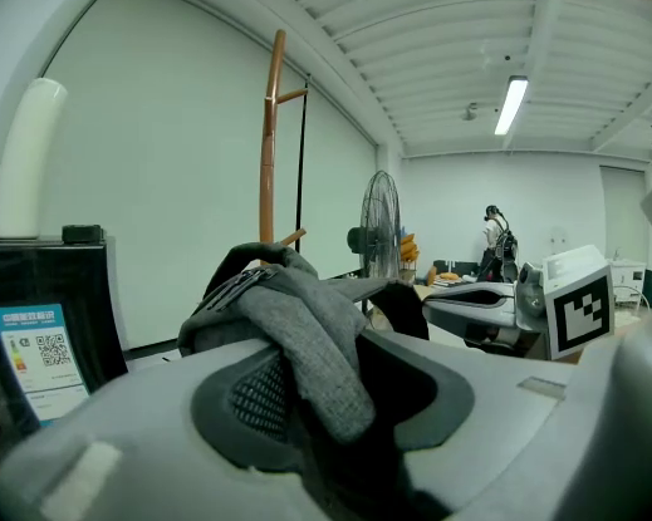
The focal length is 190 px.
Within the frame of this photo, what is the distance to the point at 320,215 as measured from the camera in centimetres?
176.6

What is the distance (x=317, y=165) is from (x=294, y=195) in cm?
45.0

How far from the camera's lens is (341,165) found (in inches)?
77.71

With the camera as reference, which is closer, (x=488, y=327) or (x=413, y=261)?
(x=488, y=327)

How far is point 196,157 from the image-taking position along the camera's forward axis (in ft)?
2.62

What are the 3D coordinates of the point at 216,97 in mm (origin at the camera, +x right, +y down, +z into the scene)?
(-649, -948, 783)

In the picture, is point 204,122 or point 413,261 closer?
point 204,122

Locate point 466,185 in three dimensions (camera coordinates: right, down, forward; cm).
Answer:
(260.1, -133.7, 284.7)

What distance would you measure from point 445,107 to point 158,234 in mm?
3418

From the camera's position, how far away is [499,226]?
2.05 m

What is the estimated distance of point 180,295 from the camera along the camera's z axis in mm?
842

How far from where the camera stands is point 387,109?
7.198ft

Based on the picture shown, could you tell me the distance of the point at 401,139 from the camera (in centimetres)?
303.1

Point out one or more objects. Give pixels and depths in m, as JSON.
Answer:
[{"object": "thick padded grey strap", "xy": [305, 332], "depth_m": 0.088}]

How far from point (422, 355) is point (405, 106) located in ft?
10.37

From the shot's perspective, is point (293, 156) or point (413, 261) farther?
point (413, 261)

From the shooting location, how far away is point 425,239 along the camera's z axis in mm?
3381

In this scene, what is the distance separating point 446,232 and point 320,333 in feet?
12.60
